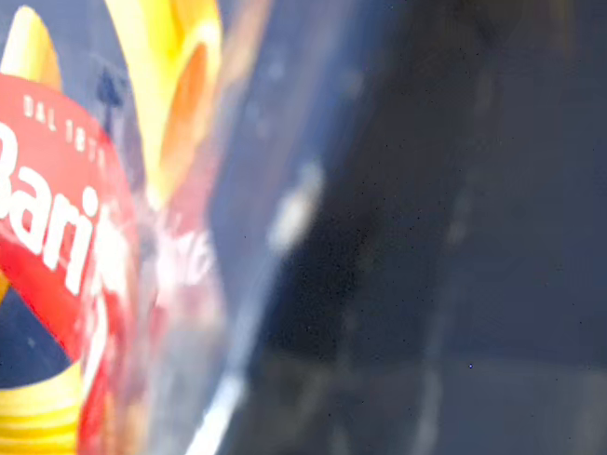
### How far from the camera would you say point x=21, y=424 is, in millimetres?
110 mm

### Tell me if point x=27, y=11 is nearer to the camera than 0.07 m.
no

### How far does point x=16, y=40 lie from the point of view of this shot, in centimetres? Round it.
10 cm

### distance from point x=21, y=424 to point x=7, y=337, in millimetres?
15 mm

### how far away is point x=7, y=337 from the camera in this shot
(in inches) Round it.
4 in

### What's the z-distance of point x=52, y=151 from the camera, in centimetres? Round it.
9 cm

